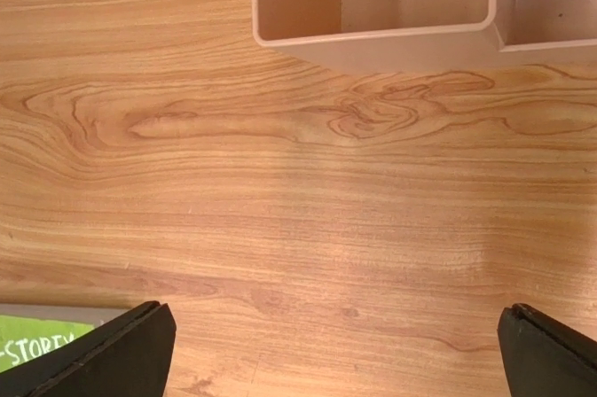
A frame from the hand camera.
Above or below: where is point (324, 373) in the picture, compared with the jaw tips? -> below
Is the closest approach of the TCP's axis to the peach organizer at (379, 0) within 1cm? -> no
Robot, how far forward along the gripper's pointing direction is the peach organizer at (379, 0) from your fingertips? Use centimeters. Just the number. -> 18.2
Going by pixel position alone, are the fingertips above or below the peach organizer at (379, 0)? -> below
